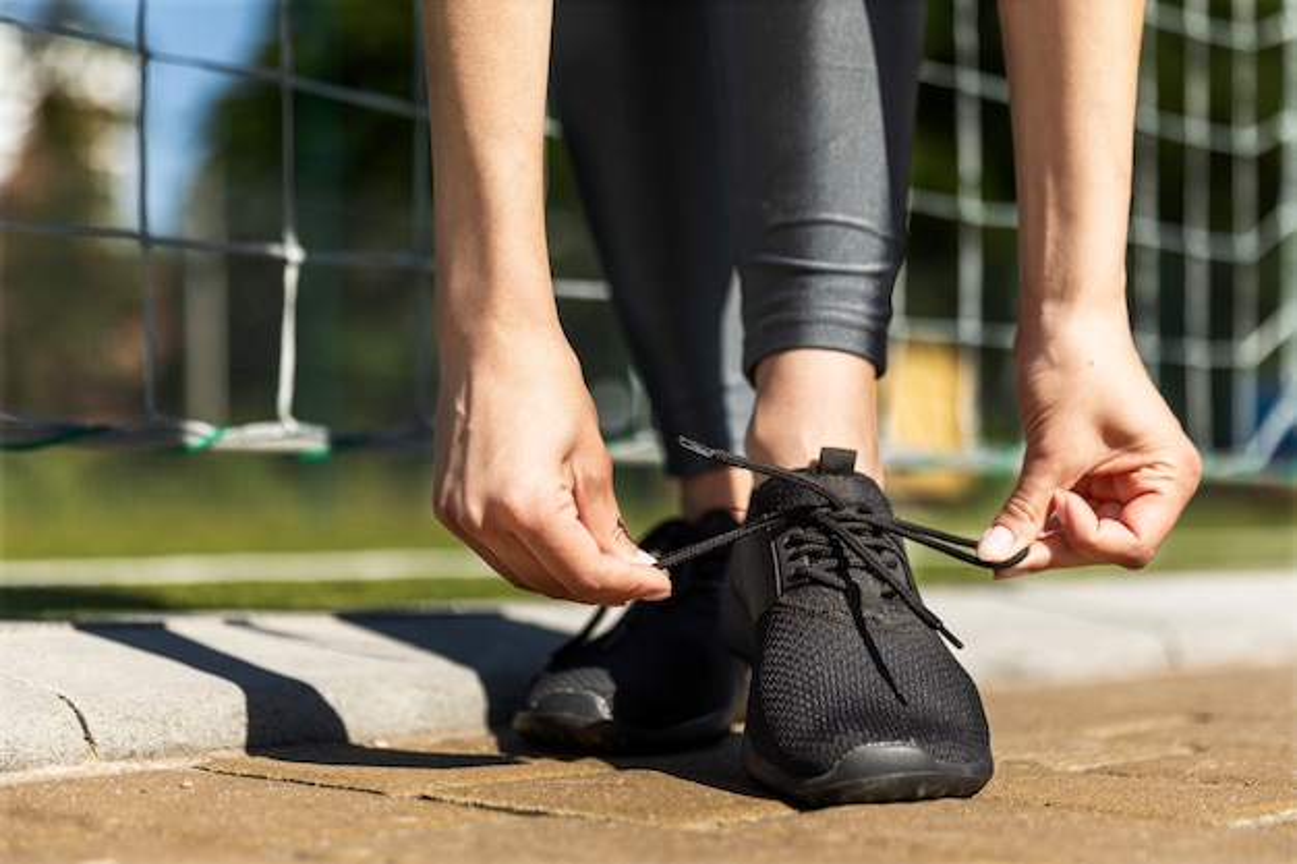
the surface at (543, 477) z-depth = 1051 millimeters.
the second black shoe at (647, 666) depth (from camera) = 1248 millimeters.
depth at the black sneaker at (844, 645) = 1110 millimeters.
